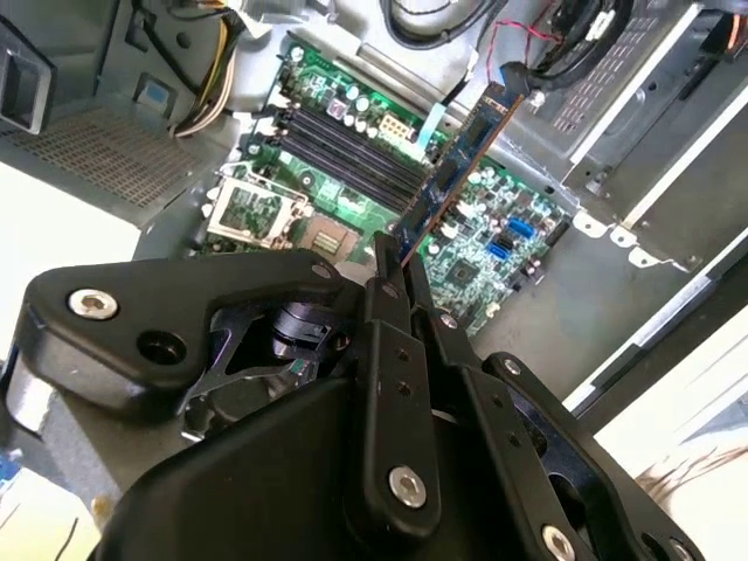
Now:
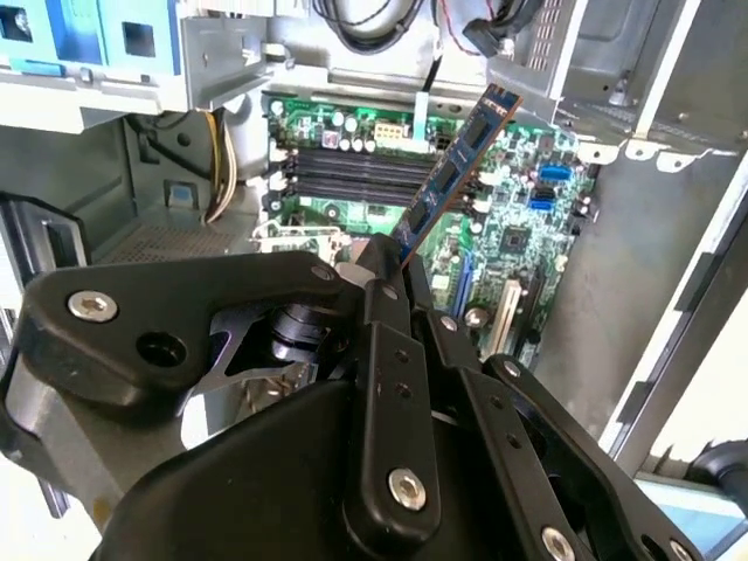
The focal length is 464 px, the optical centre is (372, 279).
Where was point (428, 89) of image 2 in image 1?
[446, 105]
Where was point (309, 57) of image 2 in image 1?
[347, 21]
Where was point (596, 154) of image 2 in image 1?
[587, 226]
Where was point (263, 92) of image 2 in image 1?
[288, 33]
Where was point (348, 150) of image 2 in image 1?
[350, 127]
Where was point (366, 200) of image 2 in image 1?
[345, 182]
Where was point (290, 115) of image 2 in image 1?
[307, 67]
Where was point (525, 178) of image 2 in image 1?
[495, 222]
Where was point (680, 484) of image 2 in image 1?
hidden
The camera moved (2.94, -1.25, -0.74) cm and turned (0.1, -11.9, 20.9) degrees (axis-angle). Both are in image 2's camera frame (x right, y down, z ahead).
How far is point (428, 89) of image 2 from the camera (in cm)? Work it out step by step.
Same point in image 1: (446, 105)
Lens distortion: small
Corrected for the turn = (446, 105) rotated by (-0.1, 11.9, -20.9) degrees = (476, 65)
Shift in x = 476 − 428 = 48 px
Pixels from centre = 476 − 372 = 104 px
Depth = (focal length × move right − pixels from centre × move ahead) / shift = (464 × 2.94 − 104 × (-0.74)) / 48 = (1364.16 − (-76.96)) / 48 = 1441.12 / 48 = 30.0 cm
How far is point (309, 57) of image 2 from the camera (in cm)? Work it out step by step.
Same point in image 1: (347, 21)
Lens distortion: small
Corrected for the turn = (347, 21) rotated by (-0.1, 11.9, -20.9) degrees = (352, 33)
Shift in x = 352 − 309 = 43 px
Pixels from centre = 352 − 372 = -20 px
Depth = (focal length × move right − pixels from centre × move ahead) / shift = (464 × 2.94 − (-20) × (-0.74)) / 43 = (1364.16 − 14.8) / 43 = 1349.36 / 43 = 31.4 cm
